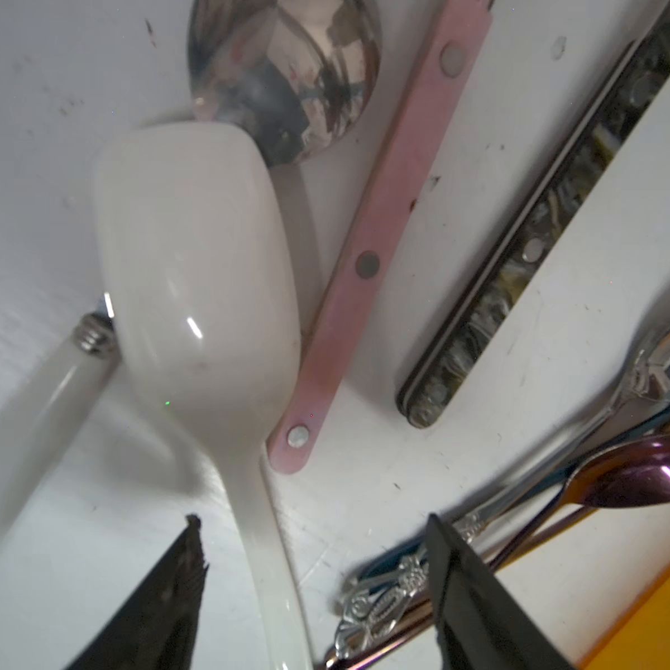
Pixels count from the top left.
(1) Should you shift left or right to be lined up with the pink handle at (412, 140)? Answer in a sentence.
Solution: I'm going with right.
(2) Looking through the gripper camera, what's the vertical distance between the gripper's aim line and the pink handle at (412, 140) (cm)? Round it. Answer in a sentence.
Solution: Offset is 9 centimetres up.
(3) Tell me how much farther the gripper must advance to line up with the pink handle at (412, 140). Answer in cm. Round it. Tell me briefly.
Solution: 4 centimetres from the fingertips.
